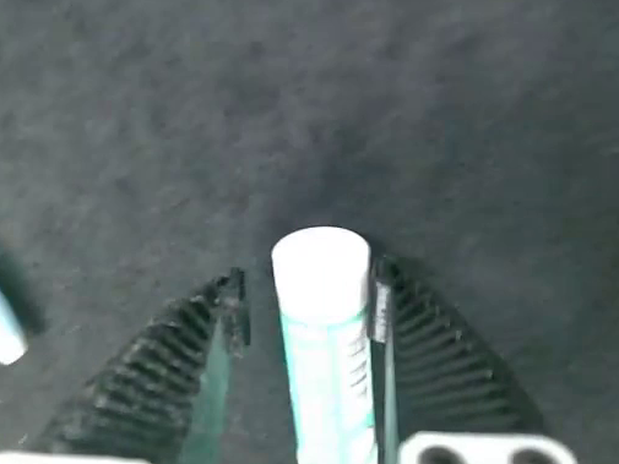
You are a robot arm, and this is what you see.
Q1. How far do you reckon the spot at (x=595, y=12) is from the spot at (x=517, y=300), in millimeters? A rough figure will do.
A1. It comes to 67 mm.

Q2. When you look at this photo, can you tell me which of the two, the spot at (x=25, y=59) or the spot at (x=425, y=411), is positioned farther away from the camera that took it?
A2. The spot at (x=25, y=59) is further.

Q3. Check whether the distance from the camera to the spot at (x=533, y=153) exceeds 200 mm. Reply YES or NO.
A3. NO

Q4. Distance from the spot at (x=25, y=59) to the spot at (x=381, y=119), in millimeters? A rough figure will do.
A4. My estimate is 75 mm.

Q5. Tell me the distance from the viewpoint to the spot at (x=318, y=130). Answer in millimeters. A rough figure will do.
A5. About 119 mm.

